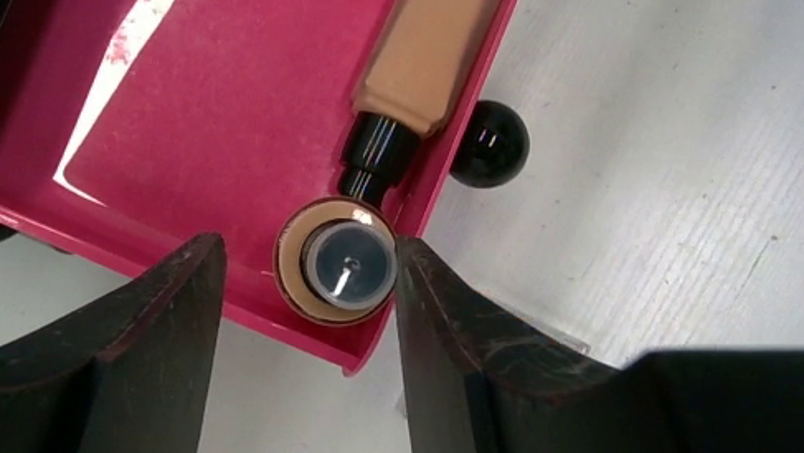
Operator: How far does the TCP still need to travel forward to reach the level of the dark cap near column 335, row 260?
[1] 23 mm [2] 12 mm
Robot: [2]
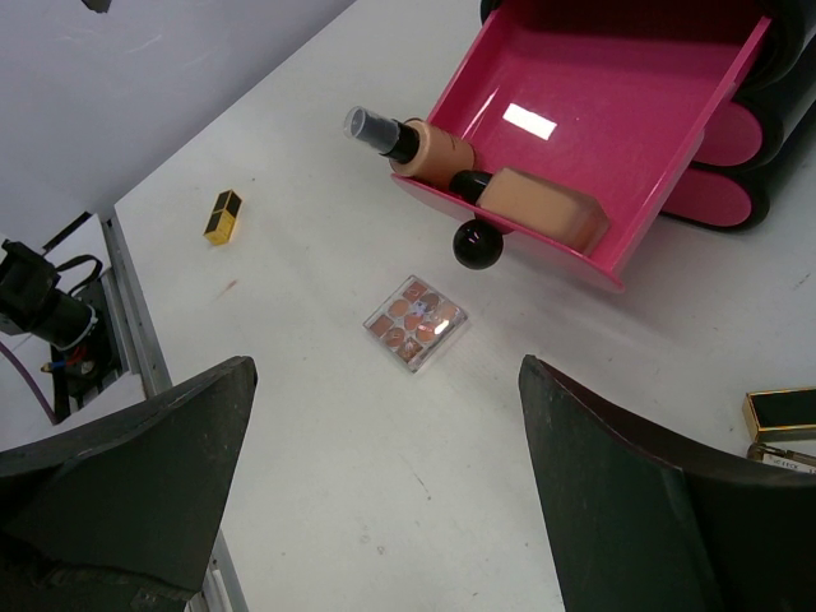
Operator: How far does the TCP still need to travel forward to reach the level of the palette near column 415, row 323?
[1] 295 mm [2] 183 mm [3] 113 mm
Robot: [2]
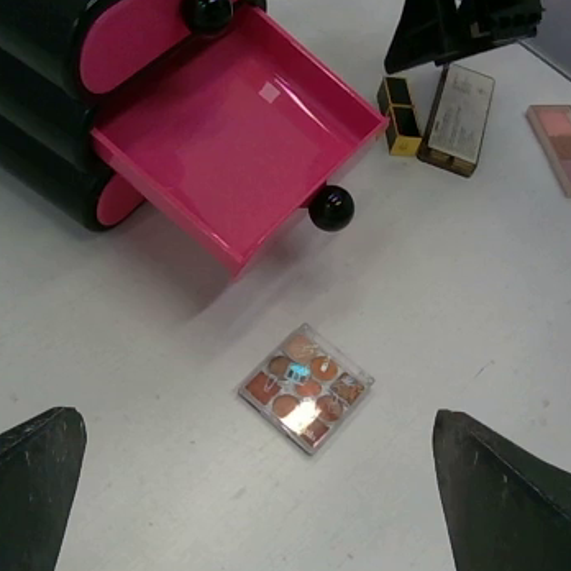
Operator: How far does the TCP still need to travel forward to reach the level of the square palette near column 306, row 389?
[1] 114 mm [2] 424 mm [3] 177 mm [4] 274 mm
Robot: [3]
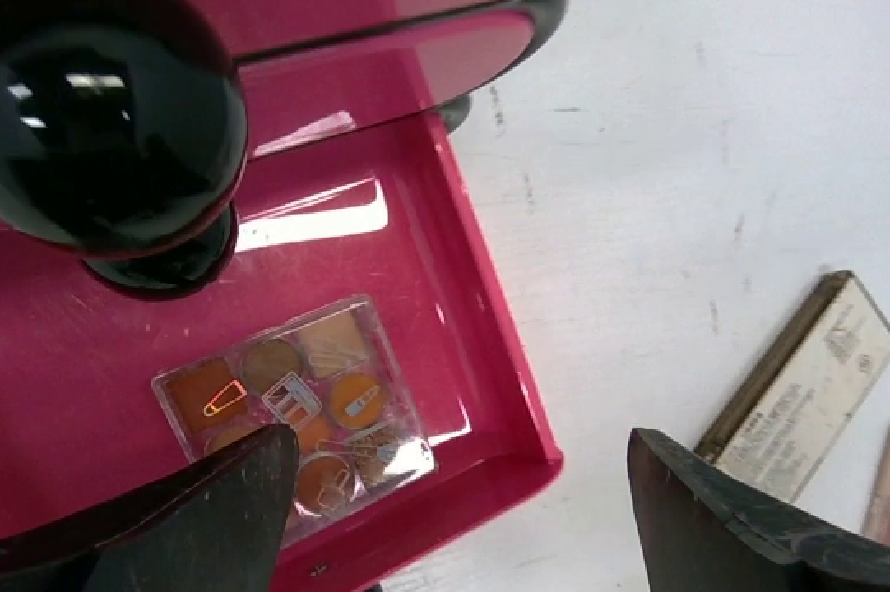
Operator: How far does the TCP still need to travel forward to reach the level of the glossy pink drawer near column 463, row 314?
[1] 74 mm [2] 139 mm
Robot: [1]
